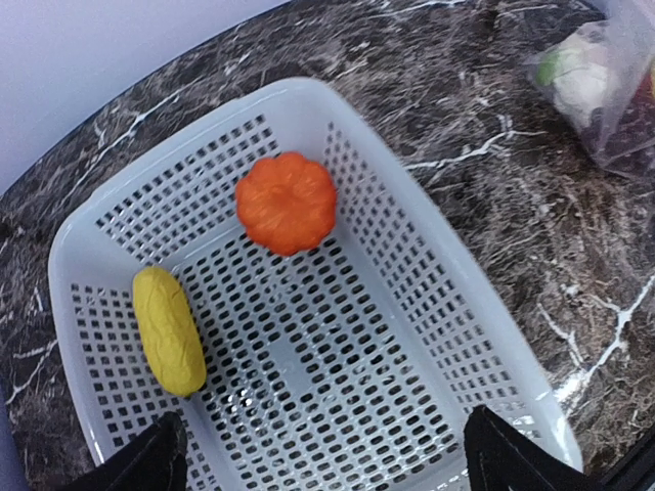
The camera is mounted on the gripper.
[request] What is the depth value of the cauliflower at column 581, row 83?
A) 381 mm
B) 246 mm
[reply] B
[request] Distance of the spot at column 449, row 438 from the lens?
A) 60 mm
B) 118 mm
C) 235 mm
D) 467 mm
[reply] C
[request] which of the spot at column 346, row 457 and the spot at column 557, row 15 does the camera see from farther away
A) the spot at column 557, row 15
B) the spot at column 346, row 457
[reply] A
[request] what depth is the spot at column 428, row 143 at
A) 163 mm
B) 326 mm
[reply] B
[request] camera to the spot at column 548, row 105 longer than camera to the spot at column 173, row 287?
A) No
B) Yes
[reply] B
[request] Please tell me the depth of the spot at column 584, row 211 as seen from the camera.
A) 471 mm
B) 275 mm
[reply] B
[request] Taking depth into account, what's the distance between the cauliflower at column 581, row 83 and the spot at column 449, row 438?
A) 695 mm
B) 1412 mm
C) 342 mm
[reply] C
